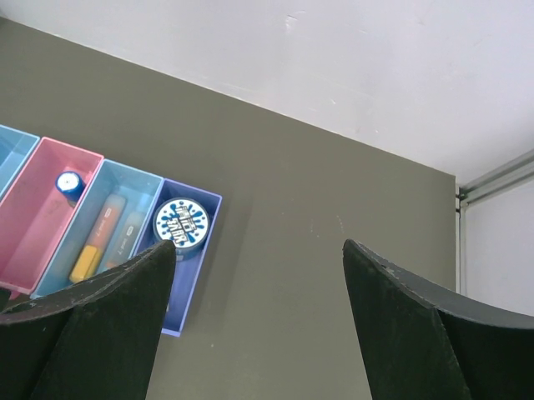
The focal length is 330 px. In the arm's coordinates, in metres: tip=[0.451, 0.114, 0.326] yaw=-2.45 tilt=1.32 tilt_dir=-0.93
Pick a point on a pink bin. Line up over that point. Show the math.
Pink bin: at (36, 212)
Spot straight below the gripper: (208, 316)
Error right in the picture ≈ -0.227 m
Error up in the picture ≈ 0.116 m
Picture right, in the arm's axes = (cos(yaw), sin(yaw)) = (cos(-2.45), sin(-2.45)) = (-0.770, -0.638)
Picture up, in the arm's axes = (-sin(yaw), cos(yaw)) = (0.638, -0.770)
Move = error right × picture right + error up × picture up = -0.227 × (-0.770, -0.638) + 0.116 × (0.638, -0.770) = (0.249, 0.056) m
Goal = tip + move = (0.451, 0.114) + (0.249, 0.056) = (0.700, 0.170) m
Length of the move = √(0.249² + 0.056²) = 0.255 m
Lined up before moving (within 0.02 m)? 0.255 ≥ 0.02, so no
